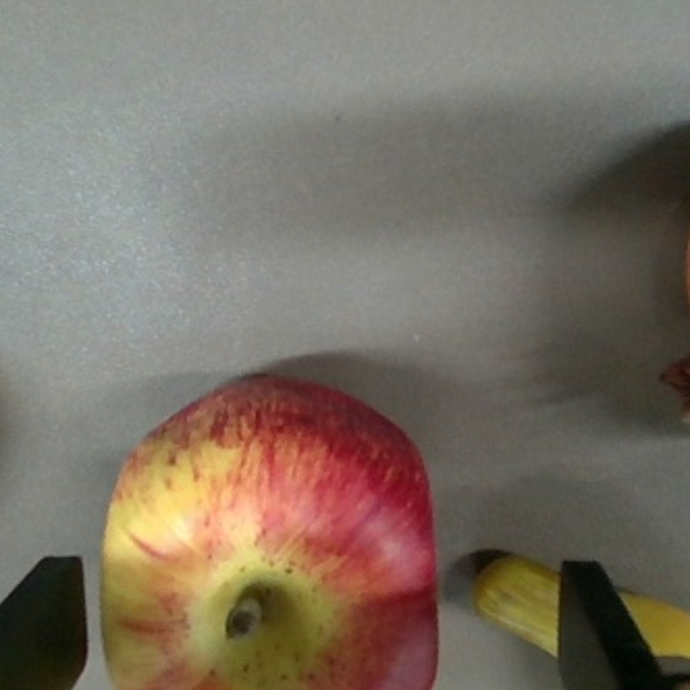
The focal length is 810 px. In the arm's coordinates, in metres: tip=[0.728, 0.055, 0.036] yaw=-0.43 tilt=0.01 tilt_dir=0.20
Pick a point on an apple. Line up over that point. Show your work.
Apple: at (271, 607)
Going straight down, the gripper lands at: (321, 604)
Error right in the picture ≈ -0.007 m
Error up in the picture ≈ 0.009 m
Picture right, in the arm's axes = (cos(yaw), sin(yaw)) = (cos(-0.43), sin(-0.43)) = (0.909, -0.417)
Picture up, in the arm's axes = (-sin(yaw), cos(yaw)) = (0.417, 0.909)
Move = error right * picture right + error up * picture up = -0.007 * (0.909, -0.417) + 0.009 * (0.417, 0.909) = (-0.003, 0.011) m
Target = tip + move = (0.728, 0.055) + (-0.003, 0.011) = (0.725, 0.066) m
Length of the move = sqrt((-0.003)^2 + 0.011^2) = 0.011 m
Lined up before the move (within 0.02 m)? 0.011 < 0.02, so yes
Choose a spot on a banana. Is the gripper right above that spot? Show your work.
Banana: at (516, 591)
Going straight down, the gripper lands at: (321, 604)
Error right in the picture ≈ 0.046 m
Error up in the picture ≈ -0.011 m
Picture right, in the arm's axes = (cos(yaw), sin(yaw)) = (cos(-0.43), sin(-0.43)) = (0.909, -0.417)
Picture up, in the arm's axes = (-sin(yaw), cos(yaw)) = (0.417, 0.909)
Move = error right * picture right + error up * picture up = 0.046 * (0.909, -0.417) + (-0.011) * (0.417, 0.909) = (0.037, -0.029) m
Target = tip + move = (0.728, 0.055) + (0.037, -0.029) = (0.765, 0.026) m
Length of the move = sqrt(0.037^2 + (-0.029)^2) = 0.047 m
Lined up (within 0.02 m)? 0.047 >= 0.02, so no
